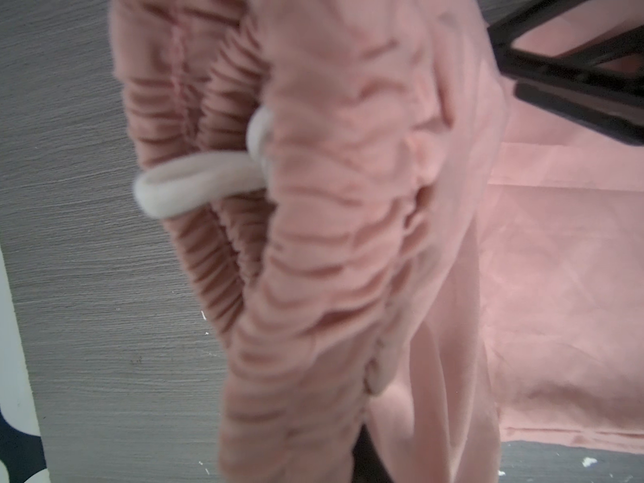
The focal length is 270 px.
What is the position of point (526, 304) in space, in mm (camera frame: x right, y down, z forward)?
(158, 45, 220)

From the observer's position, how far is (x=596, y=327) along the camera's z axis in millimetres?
217

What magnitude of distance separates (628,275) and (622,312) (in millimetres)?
27

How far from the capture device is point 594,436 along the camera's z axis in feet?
0.774

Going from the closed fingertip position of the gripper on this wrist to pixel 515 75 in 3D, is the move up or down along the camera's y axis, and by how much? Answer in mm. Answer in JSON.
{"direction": "up", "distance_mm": 113}

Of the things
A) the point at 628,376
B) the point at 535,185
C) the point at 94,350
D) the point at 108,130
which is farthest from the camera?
the point at 94,350

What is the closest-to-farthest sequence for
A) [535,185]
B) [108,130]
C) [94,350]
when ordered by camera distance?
1. [535,185]
2. [108,130]
3. [94,350]

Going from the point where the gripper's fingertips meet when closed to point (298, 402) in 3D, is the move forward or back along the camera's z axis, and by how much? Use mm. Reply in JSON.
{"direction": "back", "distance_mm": 36}

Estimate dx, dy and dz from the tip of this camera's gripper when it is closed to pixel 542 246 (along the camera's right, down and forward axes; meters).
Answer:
(0.167, -0.045, 0.111)

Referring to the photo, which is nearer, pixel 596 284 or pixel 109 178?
pixel 596 284

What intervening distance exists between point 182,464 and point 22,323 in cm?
24.7

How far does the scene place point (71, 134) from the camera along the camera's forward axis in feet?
0.895

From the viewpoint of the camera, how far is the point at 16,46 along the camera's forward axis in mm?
270

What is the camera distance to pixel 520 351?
231 millimetres

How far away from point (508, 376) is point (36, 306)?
0.497m

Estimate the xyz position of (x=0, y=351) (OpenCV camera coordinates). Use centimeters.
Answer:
(-42.1, 13.4, 33.6)

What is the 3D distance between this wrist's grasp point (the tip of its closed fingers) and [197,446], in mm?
288

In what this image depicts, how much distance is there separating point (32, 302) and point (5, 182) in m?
0.133

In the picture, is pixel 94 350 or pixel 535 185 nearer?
pixel 535 185

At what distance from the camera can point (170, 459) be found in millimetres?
300

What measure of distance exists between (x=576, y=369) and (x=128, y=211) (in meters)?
0.427

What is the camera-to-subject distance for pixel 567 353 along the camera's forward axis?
0.743 ft

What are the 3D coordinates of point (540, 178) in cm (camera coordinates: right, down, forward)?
(15.3, -4.2, 19.7)

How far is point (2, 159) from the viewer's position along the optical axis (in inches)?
11.27

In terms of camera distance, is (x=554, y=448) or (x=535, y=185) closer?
(x=535, y=185)

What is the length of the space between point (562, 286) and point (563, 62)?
0.546ft

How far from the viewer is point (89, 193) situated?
277 millimetres
